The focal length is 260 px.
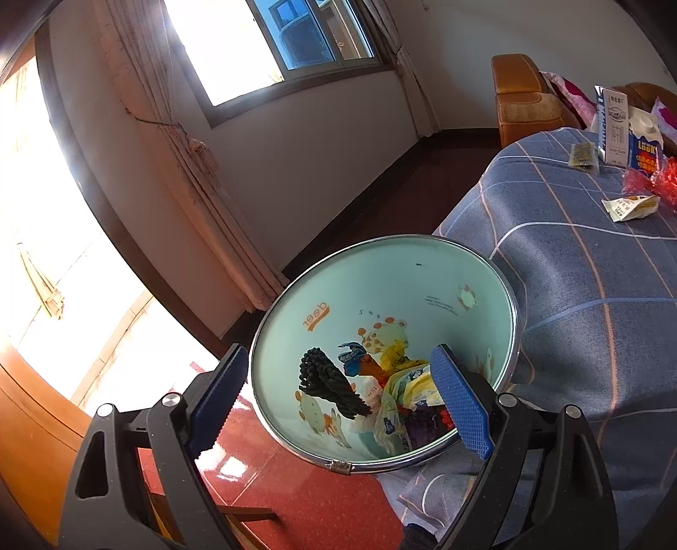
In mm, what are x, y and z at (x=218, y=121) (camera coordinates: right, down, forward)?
(-496, -642, 847)

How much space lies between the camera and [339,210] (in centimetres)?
151.7

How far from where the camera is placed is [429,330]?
323mm

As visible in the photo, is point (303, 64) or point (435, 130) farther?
point (435, 130)

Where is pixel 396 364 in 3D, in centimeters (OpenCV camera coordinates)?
(8.0, 12.2, 34.8)

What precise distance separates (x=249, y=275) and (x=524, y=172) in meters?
0.922

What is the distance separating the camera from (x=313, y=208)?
1357 millimetres

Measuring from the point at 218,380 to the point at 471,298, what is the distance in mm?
231

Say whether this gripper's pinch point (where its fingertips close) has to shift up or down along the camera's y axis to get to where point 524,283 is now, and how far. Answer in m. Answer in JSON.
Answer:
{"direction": "up", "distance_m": 0.030}

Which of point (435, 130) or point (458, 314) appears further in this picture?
point (435, 130)

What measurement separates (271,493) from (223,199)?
0.994m

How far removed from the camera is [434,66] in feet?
5.566

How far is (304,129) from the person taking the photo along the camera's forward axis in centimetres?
120.6

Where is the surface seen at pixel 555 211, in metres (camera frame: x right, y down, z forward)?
(0.212, -0.065, 0.184)

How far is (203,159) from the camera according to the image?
0.737m

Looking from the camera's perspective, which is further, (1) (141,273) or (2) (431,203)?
(2) (431,203)

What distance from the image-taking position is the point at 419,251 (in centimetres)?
25.9

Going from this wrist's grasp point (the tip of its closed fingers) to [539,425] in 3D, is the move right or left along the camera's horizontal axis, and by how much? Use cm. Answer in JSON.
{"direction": "right", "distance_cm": 6.4}

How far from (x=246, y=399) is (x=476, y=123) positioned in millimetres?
2803

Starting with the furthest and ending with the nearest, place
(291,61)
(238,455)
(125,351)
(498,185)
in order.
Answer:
(125,351) → (291,61) → (238,455) → (498,185)

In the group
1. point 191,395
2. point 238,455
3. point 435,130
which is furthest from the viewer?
point 435,130

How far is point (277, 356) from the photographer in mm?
234

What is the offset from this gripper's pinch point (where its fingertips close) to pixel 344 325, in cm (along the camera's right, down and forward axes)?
(0.7, 2.4, 19.1)

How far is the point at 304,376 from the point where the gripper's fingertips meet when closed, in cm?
14.5

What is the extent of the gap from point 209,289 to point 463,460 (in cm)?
101.3

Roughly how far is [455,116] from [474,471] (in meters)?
2.743

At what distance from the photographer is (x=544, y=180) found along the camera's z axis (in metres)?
0.226
